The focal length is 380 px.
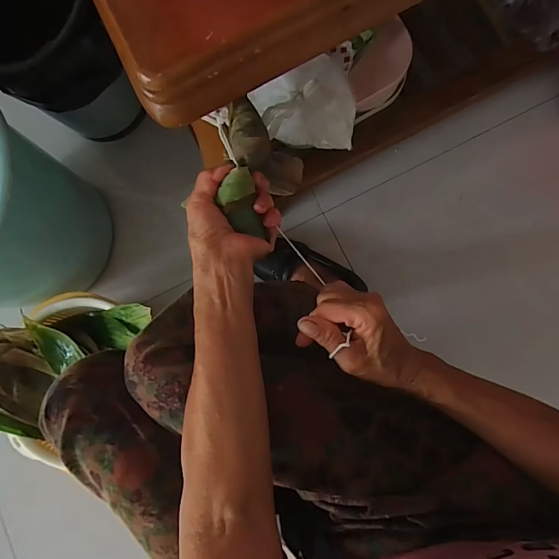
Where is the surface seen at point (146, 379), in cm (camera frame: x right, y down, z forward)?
(-11.6, 8.7, 33.2)

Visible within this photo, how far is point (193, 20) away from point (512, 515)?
427 mm

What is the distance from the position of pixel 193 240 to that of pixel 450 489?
0.28 metres

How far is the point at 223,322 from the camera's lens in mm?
311

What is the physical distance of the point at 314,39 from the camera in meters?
0.30

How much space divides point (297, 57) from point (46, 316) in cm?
57.7

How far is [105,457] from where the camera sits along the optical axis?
34.1 centimetres

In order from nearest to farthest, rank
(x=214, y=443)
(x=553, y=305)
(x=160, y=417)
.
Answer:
(x=214, y=443) < (x=160, y=417) < (x=553, y=305)

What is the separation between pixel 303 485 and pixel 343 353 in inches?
4.46

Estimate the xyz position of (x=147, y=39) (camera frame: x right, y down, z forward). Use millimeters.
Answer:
(-98, -179, 284)

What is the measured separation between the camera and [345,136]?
1.866ft

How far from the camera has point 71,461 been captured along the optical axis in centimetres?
35.2

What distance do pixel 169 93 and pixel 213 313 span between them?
178 millimetres

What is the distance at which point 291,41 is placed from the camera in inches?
11.63

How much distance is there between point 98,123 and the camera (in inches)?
29.40

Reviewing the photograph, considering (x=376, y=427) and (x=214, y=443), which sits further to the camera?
(x=376, y=427)

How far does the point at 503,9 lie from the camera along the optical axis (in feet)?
2.02

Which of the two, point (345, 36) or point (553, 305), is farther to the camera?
point (553, 305)

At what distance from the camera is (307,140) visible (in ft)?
1.90

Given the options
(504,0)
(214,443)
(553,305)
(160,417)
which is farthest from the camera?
(553,305)

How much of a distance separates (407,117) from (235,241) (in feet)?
1.53

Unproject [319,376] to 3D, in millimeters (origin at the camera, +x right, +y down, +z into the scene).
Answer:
(37, 90, 352)
